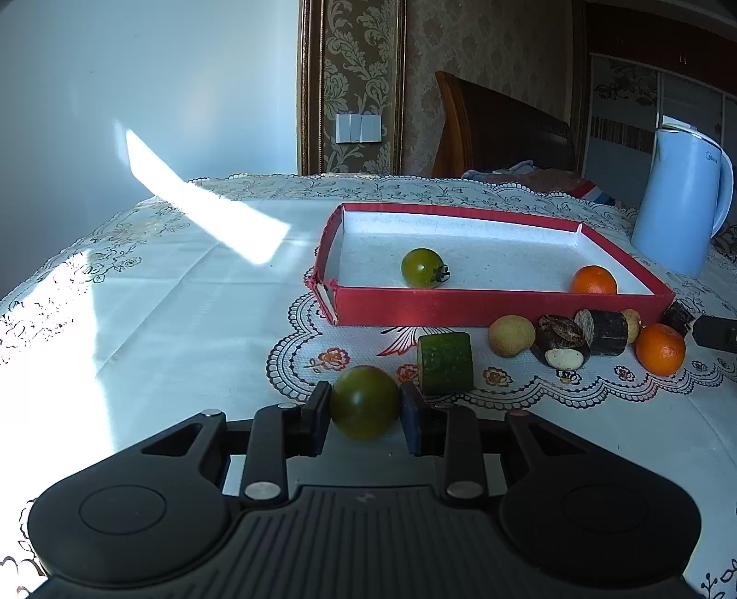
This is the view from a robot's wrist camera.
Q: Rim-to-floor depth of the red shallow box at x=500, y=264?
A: roughly 31 mm
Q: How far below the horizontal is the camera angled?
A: roughly 31 deg
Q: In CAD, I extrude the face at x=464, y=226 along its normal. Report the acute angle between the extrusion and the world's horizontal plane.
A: roughly 15 deg
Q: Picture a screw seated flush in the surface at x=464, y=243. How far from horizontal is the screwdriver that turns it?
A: roughly 86 deg
